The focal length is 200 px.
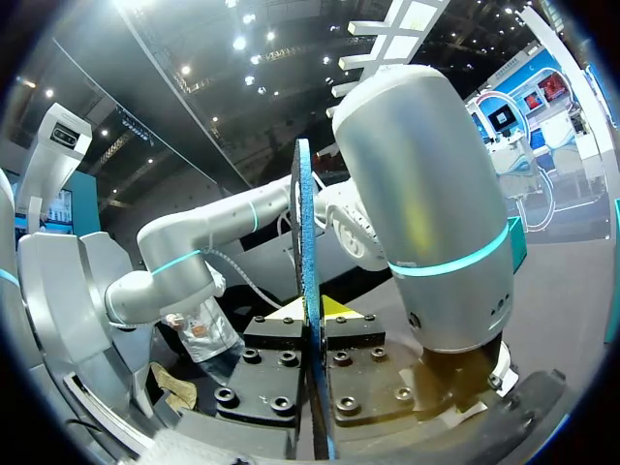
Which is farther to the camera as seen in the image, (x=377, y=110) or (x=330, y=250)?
(x=330, y=250)

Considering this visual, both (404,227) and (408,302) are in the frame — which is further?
(408,302)

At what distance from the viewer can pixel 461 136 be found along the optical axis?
0.268 feet

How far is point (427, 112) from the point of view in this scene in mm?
81

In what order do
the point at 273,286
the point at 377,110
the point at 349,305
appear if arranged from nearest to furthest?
the point at 377,110
the point at 349,305
the point at 273,286

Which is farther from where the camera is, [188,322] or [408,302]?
[188,322]

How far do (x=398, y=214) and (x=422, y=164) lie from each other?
0.105 ft

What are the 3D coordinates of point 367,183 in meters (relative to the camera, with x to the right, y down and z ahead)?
(0.033, -0.025, 0.122)

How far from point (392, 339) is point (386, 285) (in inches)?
17.33

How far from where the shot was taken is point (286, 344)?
7.2 centimetres

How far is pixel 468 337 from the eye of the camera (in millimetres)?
91

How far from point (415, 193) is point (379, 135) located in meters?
0.036

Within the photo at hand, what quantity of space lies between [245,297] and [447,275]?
2819 millimetres

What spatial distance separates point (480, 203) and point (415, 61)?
681.1 centimetres

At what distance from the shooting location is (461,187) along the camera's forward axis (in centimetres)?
8.3

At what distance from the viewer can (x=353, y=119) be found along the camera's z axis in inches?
4.20

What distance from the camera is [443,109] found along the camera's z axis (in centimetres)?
8.0

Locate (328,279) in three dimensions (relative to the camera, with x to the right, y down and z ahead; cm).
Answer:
(19.0, 74.1, 265.4)

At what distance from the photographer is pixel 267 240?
2745mm

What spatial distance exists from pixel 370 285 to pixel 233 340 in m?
2.014

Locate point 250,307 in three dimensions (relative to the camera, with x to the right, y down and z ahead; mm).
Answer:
(-878, 1151, 2556)

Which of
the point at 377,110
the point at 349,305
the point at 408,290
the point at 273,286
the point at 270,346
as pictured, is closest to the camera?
the point at 270,346

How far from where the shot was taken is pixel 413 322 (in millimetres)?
131
